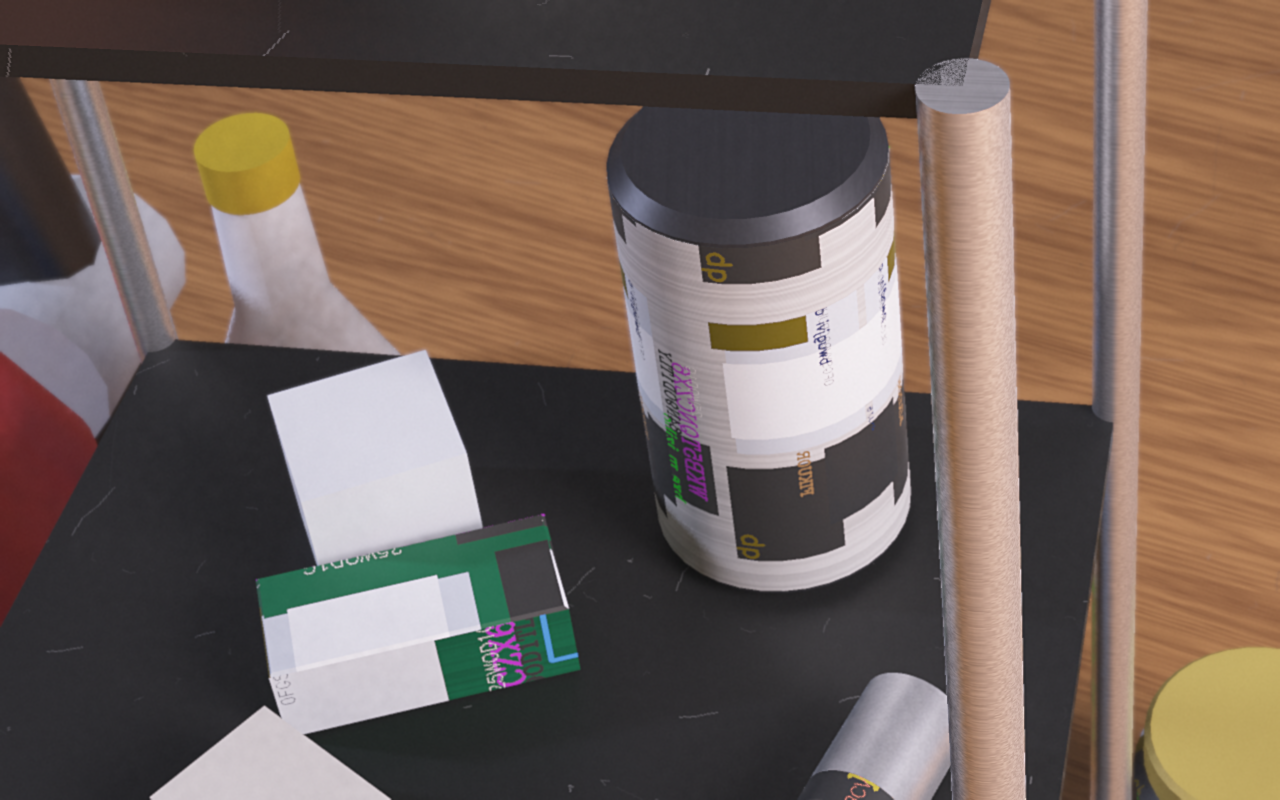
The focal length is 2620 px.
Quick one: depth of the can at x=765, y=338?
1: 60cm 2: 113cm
1
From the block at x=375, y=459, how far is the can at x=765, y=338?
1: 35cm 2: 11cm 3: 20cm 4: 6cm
2
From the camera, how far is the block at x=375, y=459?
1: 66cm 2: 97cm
1
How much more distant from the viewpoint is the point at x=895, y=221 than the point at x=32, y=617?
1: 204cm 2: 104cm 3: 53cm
3
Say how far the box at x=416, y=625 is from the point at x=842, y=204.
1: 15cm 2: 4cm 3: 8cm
1
